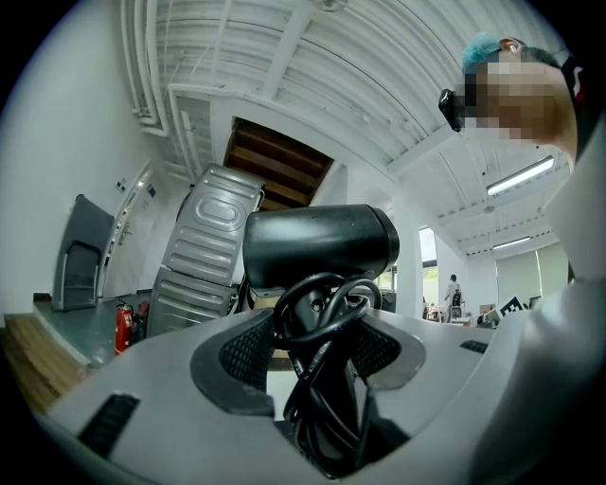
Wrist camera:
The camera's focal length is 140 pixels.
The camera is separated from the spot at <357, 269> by 112 mm.
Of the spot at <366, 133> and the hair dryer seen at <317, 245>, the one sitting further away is the spot at <366, 133>.
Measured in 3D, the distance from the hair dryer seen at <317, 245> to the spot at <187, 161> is 2620 mm.
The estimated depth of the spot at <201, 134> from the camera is 1442 mm.
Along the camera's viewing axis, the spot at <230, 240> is 902 mm out.
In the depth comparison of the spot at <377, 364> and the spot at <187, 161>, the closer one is the spot at <377, 364>.
